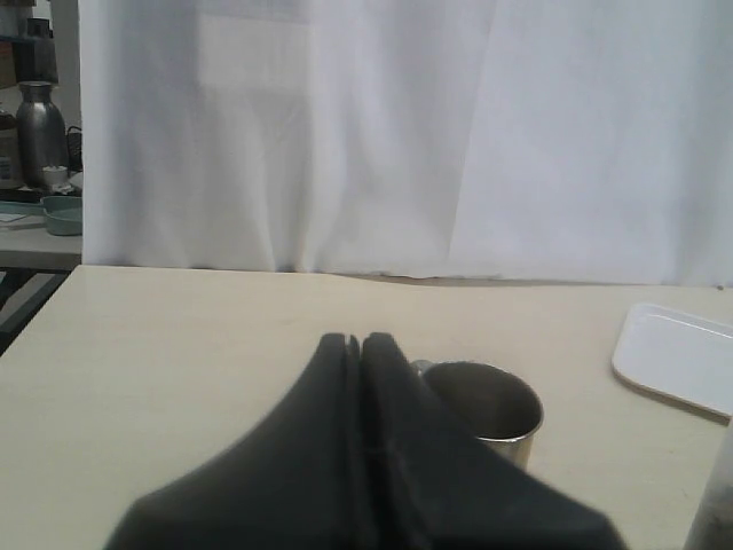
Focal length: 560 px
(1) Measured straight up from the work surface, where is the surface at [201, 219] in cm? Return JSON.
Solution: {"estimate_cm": 6.6}
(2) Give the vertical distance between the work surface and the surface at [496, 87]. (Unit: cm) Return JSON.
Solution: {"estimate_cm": 23.9}
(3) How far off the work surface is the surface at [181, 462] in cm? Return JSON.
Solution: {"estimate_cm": 0.0}
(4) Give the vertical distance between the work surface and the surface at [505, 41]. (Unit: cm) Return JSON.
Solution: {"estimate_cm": 28.7}
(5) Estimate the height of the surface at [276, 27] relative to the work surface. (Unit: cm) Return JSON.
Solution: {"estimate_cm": 28.1}
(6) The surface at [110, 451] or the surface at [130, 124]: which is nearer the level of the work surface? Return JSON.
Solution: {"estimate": "surface at [110, 451]"}
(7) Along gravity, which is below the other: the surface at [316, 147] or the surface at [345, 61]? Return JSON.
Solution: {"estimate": "surface at [316, 147]"}
